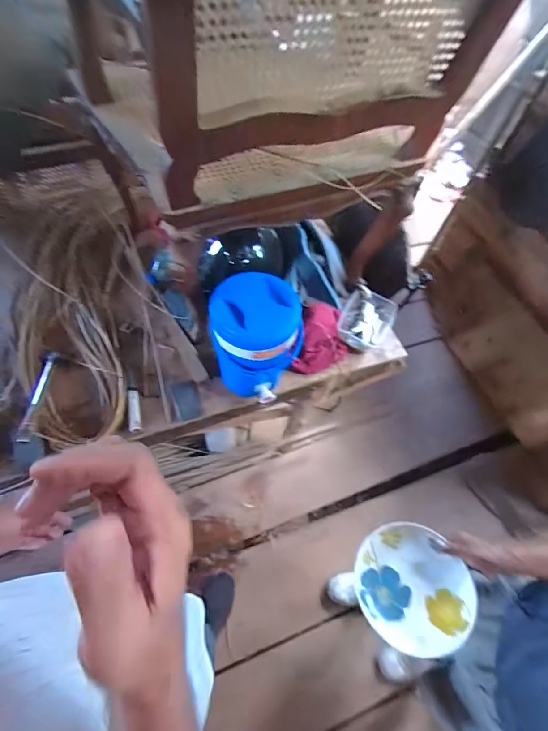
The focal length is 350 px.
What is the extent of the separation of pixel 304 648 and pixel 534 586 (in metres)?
0.842

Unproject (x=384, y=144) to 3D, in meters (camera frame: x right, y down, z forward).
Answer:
(0.206, -0.413, 0.657)

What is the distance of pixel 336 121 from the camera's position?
55.4 centimetres

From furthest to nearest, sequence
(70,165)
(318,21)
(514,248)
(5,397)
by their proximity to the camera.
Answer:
(514,248) > (70,165) > (5,397) > (318,21)

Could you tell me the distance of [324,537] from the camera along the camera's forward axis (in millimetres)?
1279

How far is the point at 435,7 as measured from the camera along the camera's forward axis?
1.519ft

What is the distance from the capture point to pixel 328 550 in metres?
1.240

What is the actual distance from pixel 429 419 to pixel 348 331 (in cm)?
91.4

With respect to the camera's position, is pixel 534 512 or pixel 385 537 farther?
pixel 534 512

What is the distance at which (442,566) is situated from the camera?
66.8 cm

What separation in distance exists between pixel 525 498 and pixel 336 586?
2.921 feet

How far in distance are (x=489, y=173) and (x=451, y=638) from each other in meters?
1.748

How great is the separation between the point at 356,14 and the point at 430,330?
5.217 ft

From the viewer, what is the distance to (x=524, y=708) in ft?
1.659

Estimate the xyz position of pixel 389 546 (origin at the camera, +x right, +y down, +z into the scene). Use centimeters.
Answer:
(23.0, 36.0, 70.1)

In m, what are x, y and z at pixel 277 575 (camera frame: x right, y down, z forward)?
(0.011, 0.720, 1.207)

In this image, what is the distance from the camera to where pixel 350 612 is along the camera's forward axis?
118.0cm

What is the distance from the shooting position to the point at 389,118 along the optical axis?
58.9cm

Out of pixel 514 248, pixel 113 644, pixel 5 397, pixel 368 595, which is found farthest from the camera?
pixel 514 248

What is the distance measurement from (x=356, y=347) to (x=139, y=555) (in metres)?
0.810

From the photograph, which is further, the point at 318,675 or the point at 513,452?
the point at 513,452

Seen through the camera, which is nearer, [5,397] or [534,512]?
[5,397]

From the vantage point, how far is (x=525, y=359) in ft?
5.191
